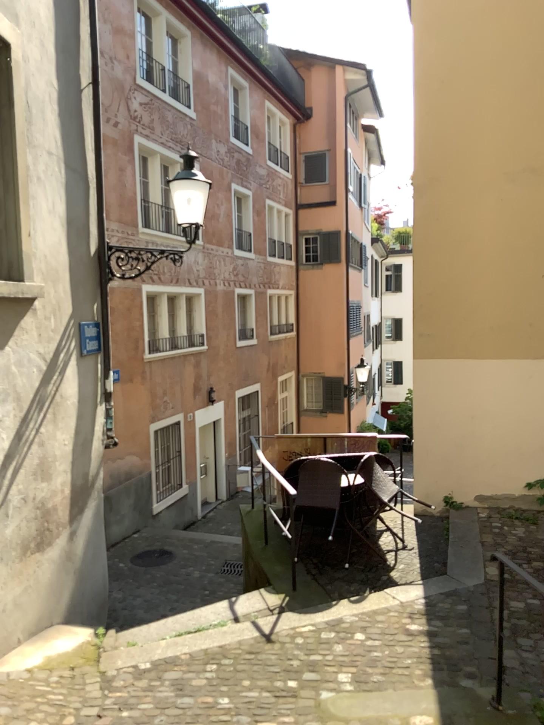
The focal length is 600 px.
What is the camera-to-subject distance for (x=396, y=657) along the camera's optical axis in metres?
3.80

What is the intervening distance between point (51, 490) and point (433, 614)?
125 inches

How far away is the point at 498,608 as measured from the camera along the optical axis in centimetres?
317

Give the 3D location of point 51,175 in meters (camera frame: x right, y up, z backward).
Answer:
(-1.78, 1.48, -4.76)

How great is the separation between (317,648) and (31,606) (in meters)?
2.16

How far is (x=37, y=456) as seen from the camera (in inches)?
179

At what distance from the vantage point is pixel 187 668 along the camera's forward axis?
374cm

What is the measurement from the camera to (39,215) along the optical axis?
4.51 metres

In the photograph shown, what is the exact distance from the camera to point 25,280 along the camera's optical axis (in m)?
4.30

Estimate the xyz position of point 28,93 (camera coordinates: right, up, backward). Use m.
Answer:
(-1.76, 1.92, -4.28)

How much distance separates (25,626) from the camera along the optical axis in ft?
14.3

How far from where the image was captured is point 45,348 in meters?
4.68

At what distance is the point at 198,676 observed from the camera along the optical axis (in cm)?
355

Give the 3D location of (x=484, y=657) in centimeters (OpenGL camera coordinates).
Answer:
(132, -186, -373)
